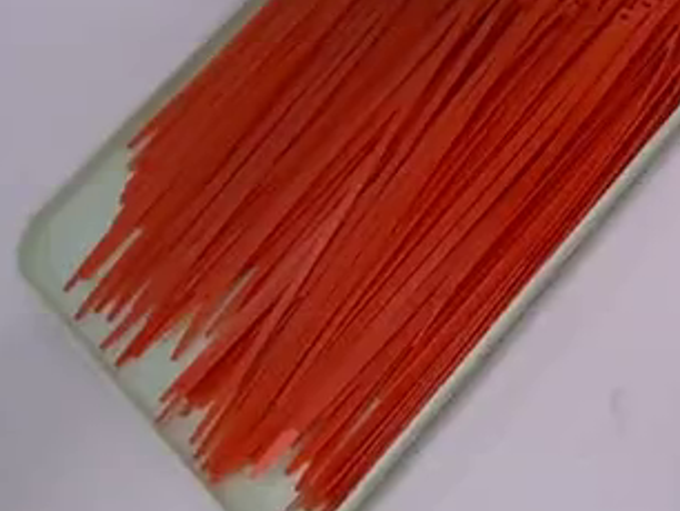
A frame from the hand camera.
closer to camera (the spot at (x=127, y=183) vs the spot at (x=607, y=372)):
The spot at (x=607, y=372).
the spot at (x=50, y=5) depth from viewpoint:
0.608 m.
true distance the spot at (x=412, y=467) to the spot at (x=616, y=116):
0.171 m.
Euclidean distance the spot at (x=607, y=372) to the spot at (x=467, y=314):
0.061 m.
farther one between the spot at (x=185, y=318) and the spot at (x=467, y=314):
The spot at (x=185, y=318).
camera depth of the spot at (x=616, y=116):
0.366 m.
